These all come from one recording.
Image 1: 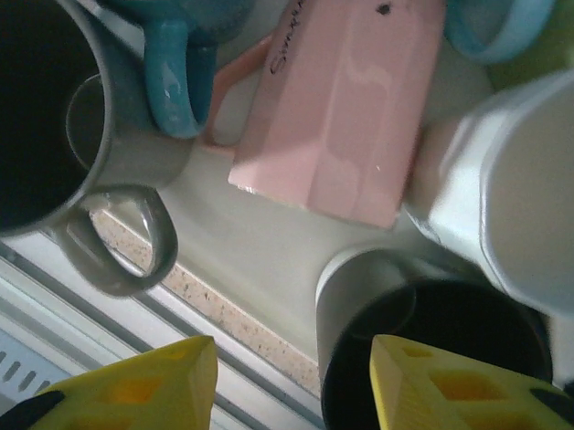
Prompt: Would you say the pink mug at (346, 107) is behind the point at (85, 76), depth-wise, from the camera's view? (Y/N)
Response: N

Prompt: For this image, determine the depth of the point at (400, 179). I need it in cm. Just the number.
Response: 14.3

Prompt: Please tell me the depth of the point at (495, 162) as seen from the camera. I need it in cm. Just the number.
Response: 11.0

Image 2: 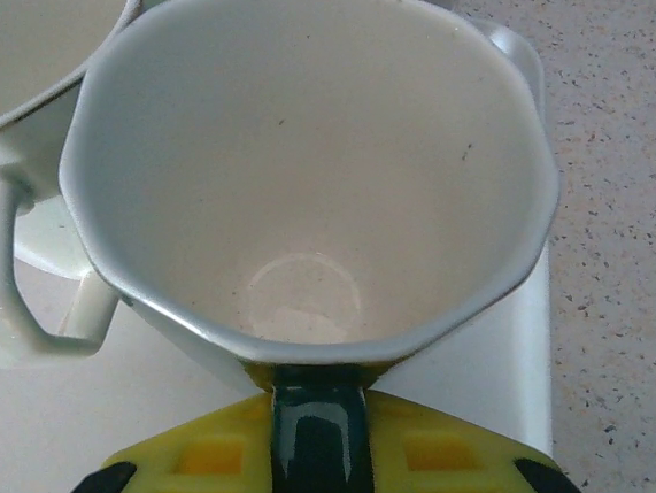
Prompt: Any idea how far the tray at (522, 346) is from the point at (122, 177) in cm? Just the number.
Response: 14.9

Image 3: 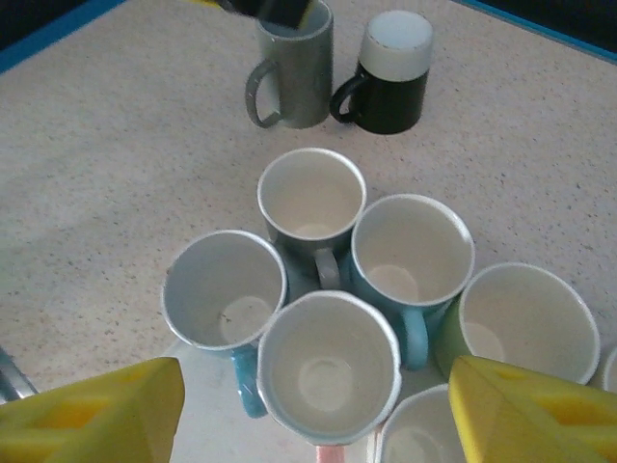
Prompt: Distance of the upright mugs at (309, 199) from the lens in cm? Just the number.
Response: 32.1

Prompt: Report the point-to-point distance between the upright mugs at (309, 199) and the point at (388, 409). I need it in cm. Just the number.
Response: 17.8

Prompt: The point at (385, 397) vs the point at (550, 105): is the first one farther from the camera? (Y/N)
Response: N

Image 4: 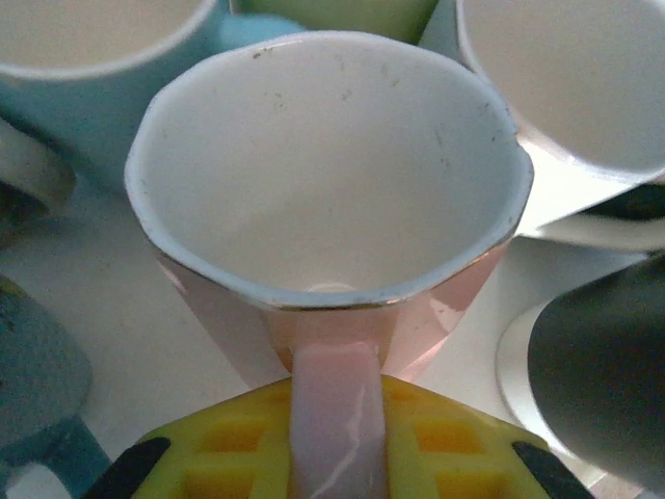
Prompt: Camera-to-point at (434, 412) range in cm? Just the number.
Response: 7.2

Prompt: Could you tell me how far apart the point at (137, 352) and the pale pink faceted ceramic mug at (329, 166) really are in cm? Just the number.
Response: 11.8

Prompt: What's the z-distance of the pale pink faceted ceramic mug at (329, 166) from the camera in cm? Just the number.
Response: 12.9

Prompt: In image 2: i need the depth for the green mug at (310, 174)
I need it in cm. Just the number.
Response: 13.0

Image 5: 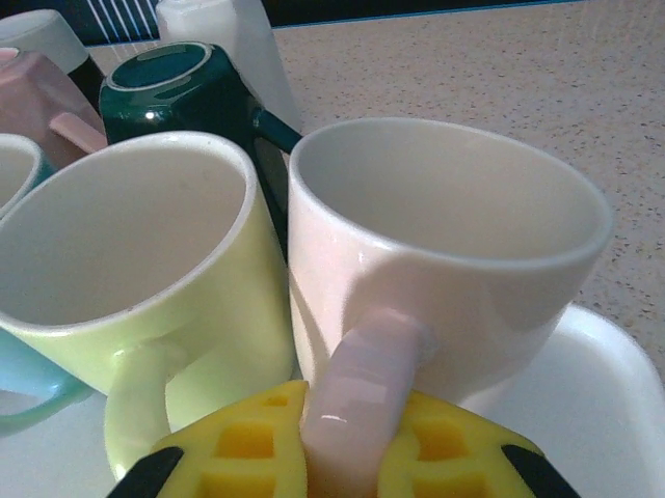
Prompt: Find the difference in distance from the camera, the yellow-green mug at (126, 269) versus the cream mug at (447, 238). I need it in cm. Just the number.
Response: 2.6

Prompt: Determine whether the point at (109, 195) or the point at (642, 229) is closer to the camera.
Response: point at (109, 195)

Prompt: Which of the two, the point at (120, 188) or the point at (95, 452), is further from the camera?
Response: point at (95, 452)

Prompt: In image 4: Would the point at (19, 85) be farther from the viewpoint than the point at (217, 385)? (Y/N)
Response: N

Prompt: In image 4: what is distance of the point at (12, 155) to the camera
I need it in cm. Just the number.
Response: 10.2

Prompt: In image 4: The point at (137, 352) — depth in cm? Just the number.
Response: 17.3

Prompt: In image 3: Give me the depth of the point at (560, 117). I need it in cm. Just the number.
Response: 44.6

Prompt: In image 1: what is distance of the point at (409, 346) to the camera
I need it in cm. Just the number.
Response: 8.1

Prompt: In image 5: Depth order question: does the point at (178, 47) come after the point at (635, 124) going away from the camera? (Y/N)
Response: N

